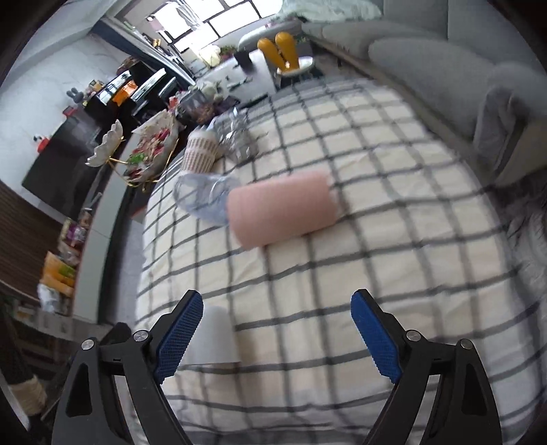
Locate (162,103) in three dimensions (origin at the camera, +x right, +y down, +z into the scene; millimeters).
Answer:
(-1378, -1590, 1890)

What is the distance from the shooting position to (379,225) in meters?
0.21

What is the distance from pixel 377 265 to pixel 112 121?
2.71 metres

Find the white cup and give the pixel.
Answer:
(219, 339)

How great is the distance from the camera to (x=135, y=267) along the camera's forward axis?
122.9cm

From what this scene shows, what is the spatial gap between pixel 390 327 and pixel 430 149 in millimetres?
263

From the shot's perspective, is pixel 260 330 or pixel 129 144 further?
pixel 129 144

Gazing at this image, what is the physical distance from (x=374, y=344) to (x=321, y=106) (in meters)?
0.39

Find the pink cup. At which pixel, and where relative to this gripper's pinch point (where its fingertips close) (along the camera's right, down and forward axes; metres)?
(282,209), offset (0.005, -0.062, 0.076)

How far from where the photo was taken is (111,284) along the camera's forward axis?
1.28 metres

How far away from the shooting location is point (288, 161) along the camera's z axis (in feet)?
1.00

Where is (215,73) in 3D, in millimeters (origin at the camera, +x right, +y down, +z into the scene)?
(-443, -1181, 1152)

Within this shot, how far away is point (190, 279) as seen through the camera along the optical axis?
28.9cm

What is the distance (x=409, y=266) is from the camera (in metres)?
0.18

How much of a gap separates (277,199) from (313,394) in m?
0.20

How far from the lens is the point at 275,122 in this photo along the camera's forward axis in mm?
362

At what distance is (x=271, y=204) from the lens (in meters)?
0.21

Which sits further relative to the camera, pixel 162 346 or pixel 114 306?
pixel 114 306

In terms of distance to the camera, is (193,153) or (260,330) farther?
(193,153)
